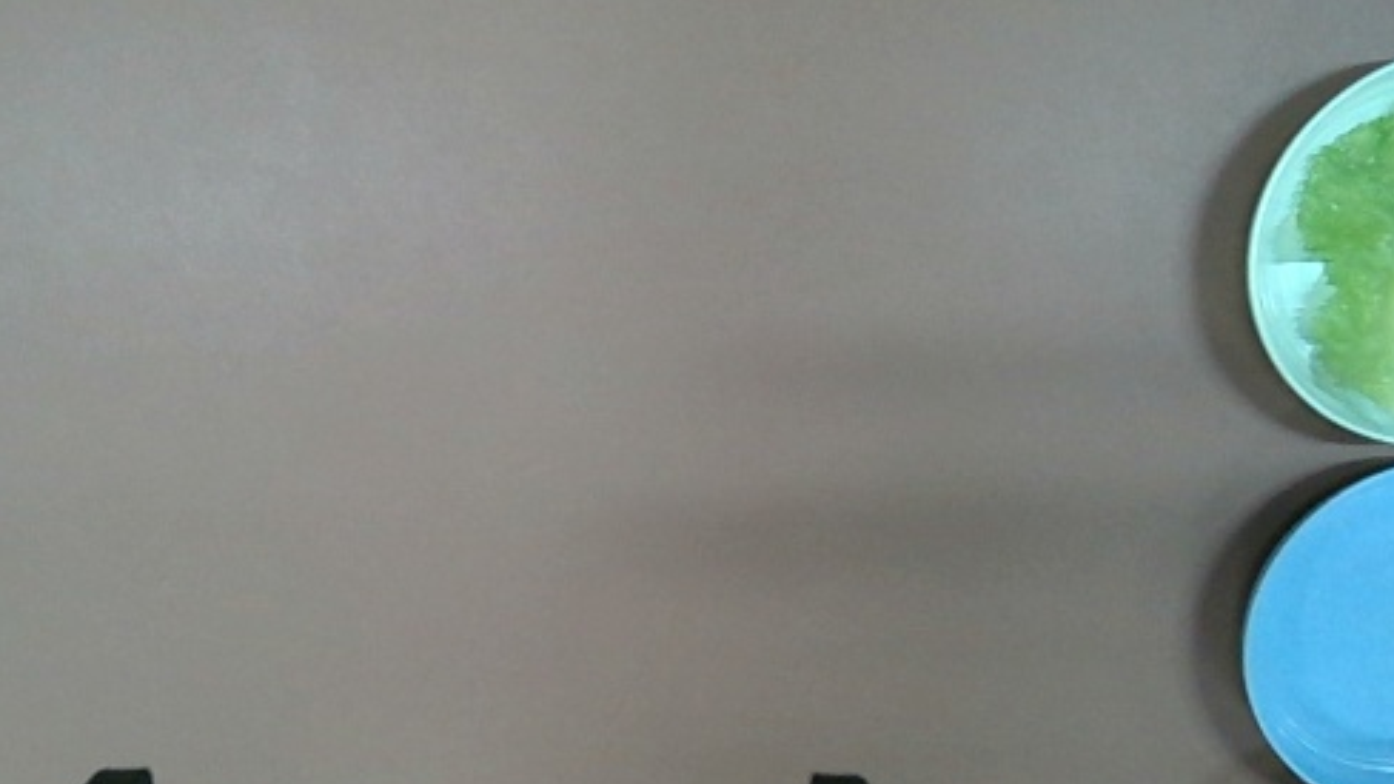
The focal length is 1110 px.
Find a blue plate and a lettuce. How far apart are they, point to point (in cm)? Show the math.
Blue plate: pixel (1349, 622), depth ≈ 59.6 cm
Lettuce: pixel (1375, 206), depth ≈ 55.7 cm
Gap across the image ≈ 22.0 cm
Depth gap = 59.6 - 55.7 = 3.9 cm
Straight-line distance = √(gap across the image² + depth gap²) = √(22.0² + 3.9²) = 22.3 cm
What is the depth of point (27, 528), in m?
0.63
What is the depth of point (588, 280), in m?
0.59
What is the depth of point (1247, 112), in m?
0.57
